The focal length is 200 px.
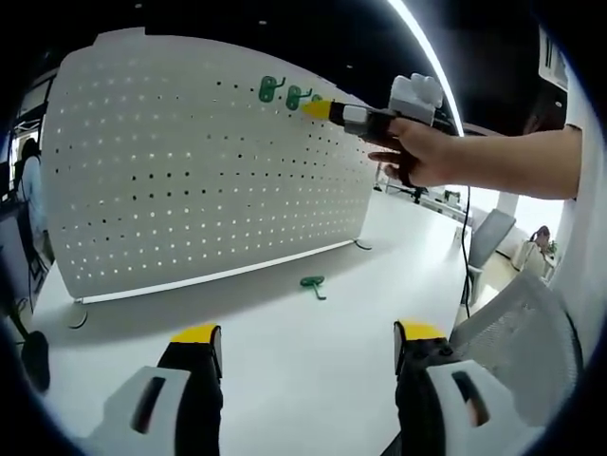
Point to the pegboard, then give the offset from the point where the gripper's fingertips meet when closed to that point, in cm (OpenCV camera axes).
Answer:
(190, 161), offset (-15.1, -14.4, 9.9)

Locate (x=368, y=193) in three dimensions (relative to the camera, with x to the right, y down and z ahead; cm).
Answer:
(17.7, -11.1, 54.4)

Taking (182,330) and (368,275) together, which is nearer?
(182,330)

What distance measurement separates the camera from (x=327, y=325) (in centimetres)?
27.5

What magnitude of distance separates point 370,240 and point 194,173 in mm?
538

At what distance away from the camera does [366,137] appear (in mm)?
261

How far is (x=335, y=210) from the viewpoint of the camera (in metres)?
0.471

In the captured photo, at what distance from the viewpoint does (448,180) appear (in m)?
0.195

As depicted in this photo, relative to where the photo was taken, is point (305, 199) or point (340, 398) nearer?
point (340, 398)

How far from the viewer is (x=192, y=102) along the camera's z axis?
18.6cm

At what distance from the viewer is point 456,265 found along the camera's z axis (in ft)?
1.815

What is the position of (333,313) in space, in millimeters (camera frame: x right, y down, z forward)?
(43, 128, 301)

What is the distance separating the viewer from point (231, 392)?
5.90 inches

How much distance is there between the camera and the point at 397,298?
1.168ft

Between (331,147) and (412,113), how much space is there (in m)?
0.201

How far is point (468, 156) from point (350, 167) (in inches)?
11.92

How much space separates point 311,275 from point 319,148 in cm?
24.8

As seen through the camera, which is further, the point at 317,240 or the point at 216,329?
the point at 317,240
